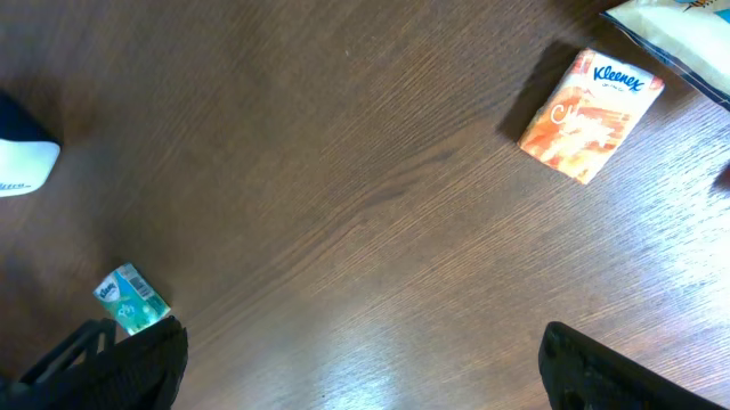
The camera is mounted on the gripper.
| sideways alignment to the barcode | 10 inches to the left. |
| planar fingertip move to the orange barcoded pack | 6 inches to the right; 1 inch up. |
| forward gap from the jaw tips along the gripper's pointing direction to the barcode | 11 inches. |
| fingertip approach offset of the orange barcoded pack | 7 inches. |
